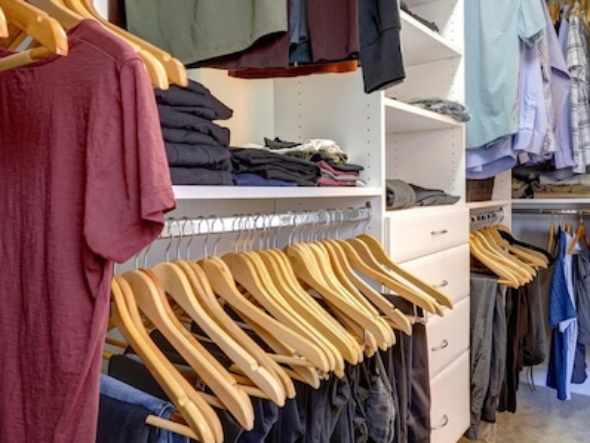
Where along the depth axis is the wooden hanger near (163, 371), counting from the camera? The depth is 3.5 ft.
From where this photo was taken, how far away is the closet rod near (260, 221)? It's roughly 4.6 ft from the lens.
